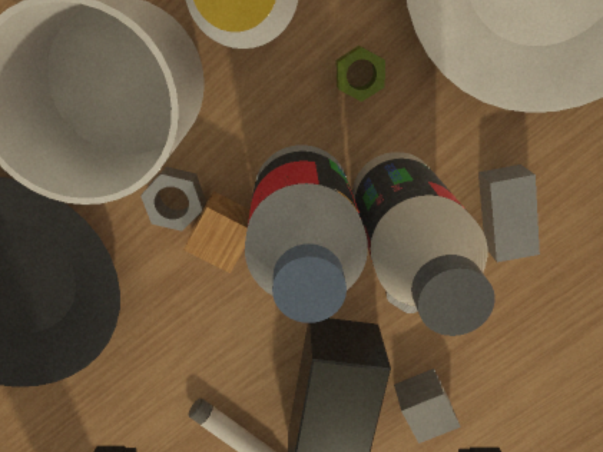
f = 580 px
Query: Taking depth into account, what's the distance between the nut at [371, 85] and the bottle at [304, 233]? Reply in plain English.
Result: Close to 11.7cm.
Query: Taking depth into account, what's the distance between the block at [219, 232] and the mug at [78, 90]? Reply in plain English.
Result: Close to 11.5cm.
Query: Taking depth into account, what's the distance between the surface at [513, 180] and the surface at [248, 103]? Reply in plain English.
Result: Close to 15.9cm.
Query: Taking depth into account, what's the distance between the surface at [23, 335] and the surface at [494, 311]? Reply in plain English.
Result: Close to 31.6cm.
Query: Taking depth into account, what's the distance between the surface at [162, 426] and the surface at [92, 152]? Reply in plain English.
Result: Close to 21.0cm.
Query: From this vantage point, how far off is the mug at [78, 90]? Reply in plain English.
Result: I'd say 32.6cm.
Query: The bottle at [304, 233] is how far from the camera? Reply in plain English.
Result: 24.7cm.
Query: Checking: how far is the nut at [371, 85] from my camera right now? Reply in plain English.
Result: Roughly 32.1cm from the viewpoint.
